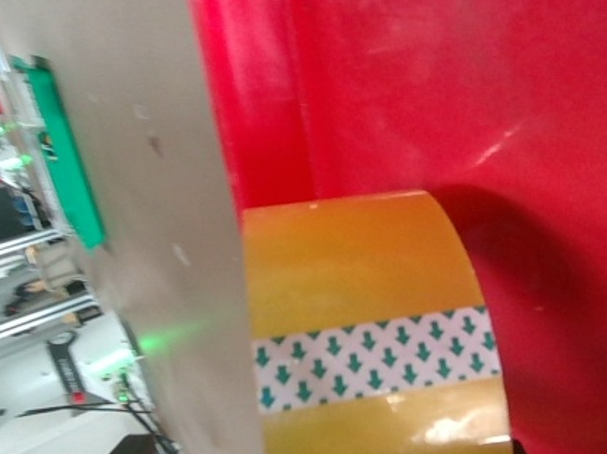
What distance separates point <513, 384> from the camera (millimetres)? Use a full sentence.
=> The camera sees point <513, 384> at a depth of 169 millimetres.
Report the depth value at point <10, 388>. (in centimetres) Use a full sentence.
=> From the lens, point <10, 388> is about 111.7 centimetres away.
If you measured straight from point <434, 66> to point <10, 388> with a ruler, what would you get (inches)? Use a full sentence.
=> Point <10, 388> lies at a distance from point <434, 66> of about 46.4 inches.
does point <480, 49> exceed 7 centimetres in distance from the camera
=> Yes
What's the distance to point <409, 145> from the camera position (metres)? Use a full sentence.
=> From the viewpoint of this photo, point <409, 145> is 0.179 metres away.
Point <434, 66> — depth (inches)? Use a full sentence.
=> The camera sees point <434, 66> at a depth of 6.2 inches.
